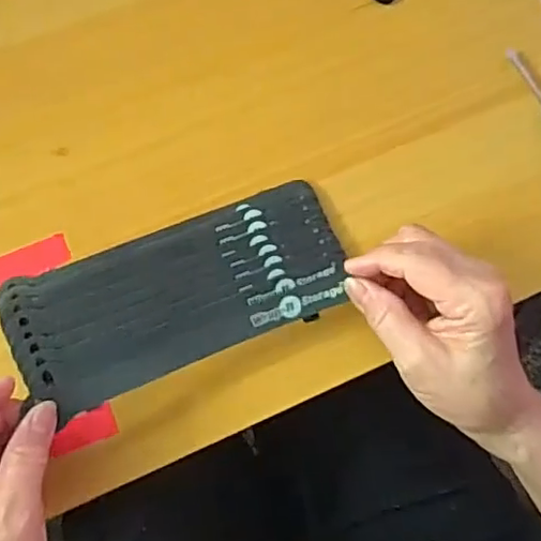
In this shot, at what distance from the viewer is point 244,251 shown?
1.267ft

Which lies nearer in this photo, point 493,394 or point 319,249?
point 493,394

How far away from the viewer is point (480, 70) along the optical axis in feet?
1.35

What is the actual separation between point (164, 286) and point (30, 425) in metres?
0.10

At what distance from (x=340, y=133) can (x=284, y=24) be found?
79 mm

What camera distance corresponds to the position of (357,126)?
0.40 m

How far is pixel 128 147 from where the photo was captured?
39.1 cm

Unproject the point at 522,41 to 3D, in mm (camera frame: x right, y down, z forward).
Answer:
(166, -154, 412)

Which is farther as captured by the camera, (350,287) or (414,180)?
(414,180)

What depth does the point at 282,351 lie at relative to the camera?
0.40 m

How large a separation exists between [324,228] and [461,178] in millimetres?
102

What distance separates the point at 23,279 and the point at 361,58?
252mm

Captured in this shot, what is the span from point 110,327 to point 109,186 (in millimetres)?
85

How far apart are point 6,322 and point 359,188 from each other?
0.748ft

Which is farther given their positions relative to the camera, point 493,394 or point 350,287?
point 350,287

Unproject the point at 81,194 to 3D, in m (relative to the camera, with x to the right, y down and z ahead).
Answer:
(-0.117, -0.049, 0.386)

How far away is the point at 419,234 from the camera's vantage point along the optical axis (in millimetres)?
358

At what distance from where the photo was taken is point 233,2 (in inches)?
15.46

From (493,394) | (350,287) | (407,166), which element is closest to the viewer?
(493,394)

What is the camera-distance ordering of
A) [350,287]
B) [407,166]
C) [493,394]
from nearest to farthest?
1. [493,394]
2. [350,287]
3. [407,166]

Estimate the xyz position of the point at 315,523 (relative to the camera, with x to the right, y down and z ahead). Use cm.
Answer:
(3.2, 18.3, 49.8)

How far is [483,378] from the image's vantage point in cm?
32.9

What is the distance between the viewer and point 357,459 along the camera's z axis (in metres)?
0.50
